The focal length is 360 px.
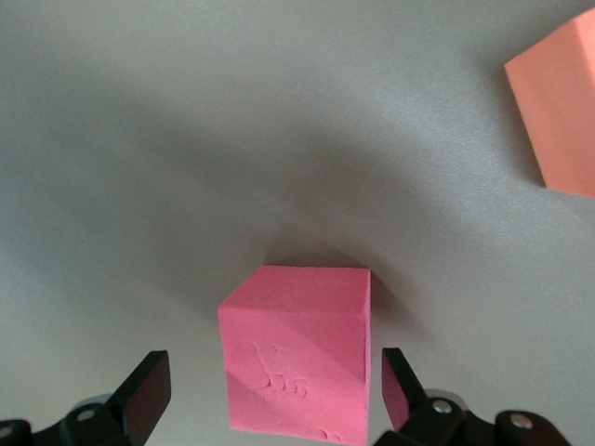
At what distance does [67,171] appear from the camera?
222 mm

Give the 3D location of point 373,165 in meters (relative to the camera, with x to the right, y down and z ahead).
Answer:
(0.037, -0.030, 0.183)

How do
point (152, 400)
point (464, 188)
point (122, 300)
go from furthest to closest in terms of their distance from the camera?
point (122, 300), point (464, 188), point (152, 400)

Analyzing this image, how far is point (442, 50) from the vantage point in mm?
166

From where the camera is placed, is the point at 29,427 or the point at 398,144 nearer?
the point at 29,427

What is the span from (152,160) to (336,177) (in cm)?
10.7

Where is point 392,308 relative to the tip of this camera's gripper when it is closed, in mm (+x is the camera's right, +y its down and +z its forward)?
(61, -14, 31)

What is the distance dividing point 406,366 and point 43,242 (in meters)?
0.24

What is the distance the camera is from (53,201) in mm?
229

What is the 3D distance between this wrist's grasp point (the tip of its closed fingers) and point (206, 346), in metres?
0.08

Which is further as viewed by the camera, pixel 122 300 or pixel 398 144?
pixel 122 300

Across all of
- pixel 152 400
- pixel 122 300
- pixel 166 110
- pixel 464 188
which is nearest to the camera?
pixel 152 400

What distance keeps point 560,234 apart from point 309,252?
123 millimetres

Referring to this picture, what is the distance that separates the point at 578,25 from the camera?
10.8 cm

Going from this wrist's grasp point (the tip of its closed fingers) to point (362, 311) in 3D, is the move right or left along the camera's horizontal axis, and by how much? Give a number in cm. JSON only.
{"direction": "right", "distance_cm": 3.5}

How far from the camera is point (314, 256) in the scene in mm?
199

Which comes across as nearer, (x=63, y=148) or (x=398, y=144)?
(x=398, y=144)

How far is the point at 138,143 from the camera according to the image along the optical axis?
0.683 feet

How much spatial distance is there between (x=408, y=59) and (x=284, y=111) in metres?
0.07

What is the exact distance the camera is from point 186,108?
0.649ft

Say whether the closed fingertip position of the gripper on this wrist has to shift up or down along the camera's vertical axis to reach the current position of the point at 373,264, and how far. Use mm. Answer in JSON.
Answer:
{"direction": "up", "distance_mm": 38}

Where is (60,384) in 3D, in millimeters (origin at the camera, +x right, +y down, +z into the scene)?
(-173, 116, 258)

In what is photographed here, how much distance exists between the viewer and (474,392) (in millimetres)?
194

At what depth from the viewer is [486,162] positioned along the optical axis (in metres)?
0.17

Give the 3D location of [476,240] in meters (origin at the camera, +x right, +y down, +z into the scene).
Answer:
(0.088, 0.008, 0.179)

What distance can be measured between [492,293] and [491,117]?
8.7 cm

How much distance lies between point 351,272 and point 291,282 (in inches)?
1.29
